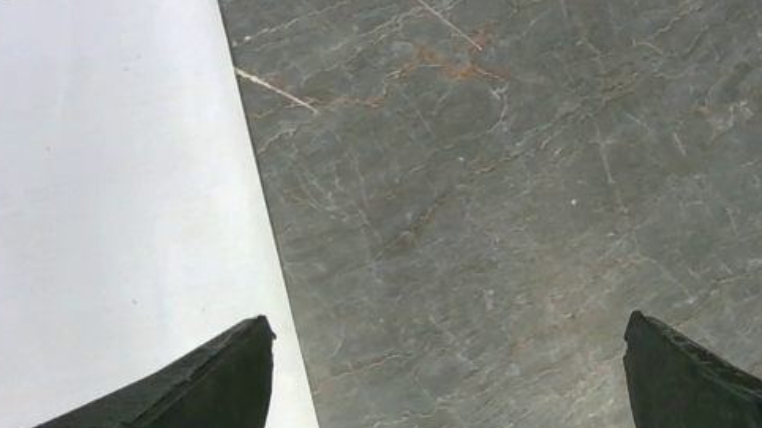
What is the separation between the fingertips and the sheet @ (16,218)? No need to be exact.
28 cm
